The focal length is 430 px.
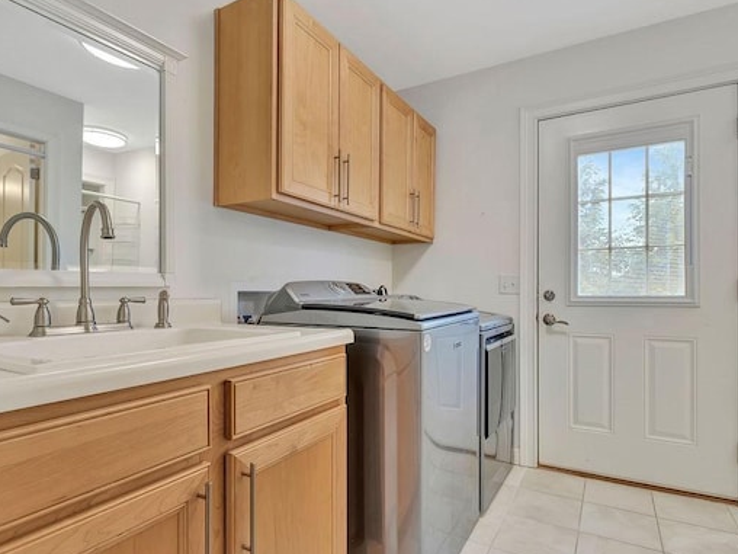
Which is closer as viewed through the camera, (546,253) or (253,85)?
(253,85)

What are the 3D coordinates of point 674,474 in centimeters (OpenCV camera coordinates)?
(155, 101, 217)

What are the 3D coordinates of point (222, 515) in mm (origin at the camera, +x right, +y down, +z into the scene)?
(-313, 511, 897)

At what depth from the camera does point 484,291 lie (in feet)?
8.69

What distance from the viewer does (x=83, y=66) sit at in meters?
1.30

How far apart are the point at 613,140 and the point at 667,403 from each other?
4.64ft

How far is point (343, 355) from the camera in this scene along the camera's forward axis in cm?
133

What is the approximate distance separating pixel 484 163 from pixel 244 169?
5.38 feet

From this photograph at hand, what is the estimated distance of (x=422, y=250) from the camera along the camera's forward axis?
114 inches

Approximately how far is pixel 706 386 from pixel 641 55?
5.65 ft

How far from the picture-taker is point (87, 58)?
1.31 m

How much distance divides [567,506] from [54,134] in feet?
8.23

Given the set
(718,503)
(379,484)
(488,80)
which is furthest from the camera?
(488,80)

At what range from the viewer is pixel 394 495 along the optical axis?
1.38 metres

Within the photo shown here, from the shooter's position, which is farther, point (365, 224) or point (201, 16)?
point (365, 224)

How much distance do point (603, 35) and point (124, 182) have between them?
2487mm

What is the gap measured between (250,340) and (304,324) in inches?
21.2

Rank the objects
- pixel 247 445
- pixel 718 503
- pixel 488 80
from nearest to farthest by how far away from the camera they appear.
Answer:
pixel 247 445 → pixel 718 503 → pixel 488 80

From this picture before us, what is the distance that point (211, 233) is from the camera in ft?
5.41

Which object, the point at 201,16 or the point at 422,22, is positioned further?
the point at 422,22

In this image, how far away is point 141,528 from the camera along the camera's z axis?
2.43 ft

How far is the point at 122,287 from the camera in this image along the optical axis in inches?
53.3

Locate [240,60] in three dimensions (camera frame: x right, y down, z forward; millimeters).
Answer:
(-471, -788, 1580)
